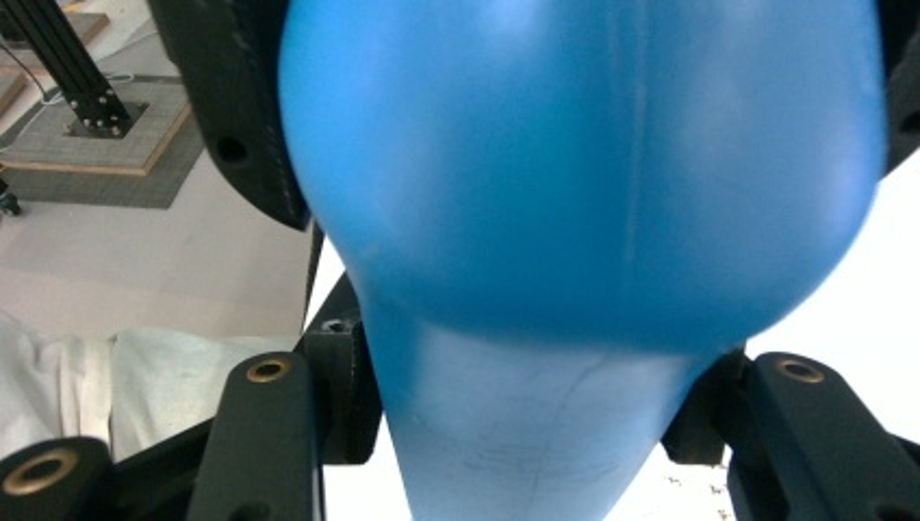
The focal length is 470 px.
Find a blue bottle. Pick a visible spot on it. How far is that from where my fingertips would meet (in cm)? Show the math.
Where the fingertips would meet: pixel (496, 287), depth: about 11.2 cm
Blue bottle: pixel (589, 168), depth: about 3.8 cm
Ahead = object depth - fingertip depth = 3.8 - 11.2 = -7.4 cm
Right of the fingertips: about 0.2 cm
Down from the fingertips: about -1.4 cm
Straight-line distance = sqrt(ahead^2 + right^2 + down^2) = sqrt((-7.4)^2 + 0.2^2 + (-1.4)^2) = 7.5 cm
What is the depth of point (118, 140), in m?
1.496
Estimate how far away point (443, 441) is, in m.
0.070
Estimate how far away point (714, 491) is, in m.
0.237
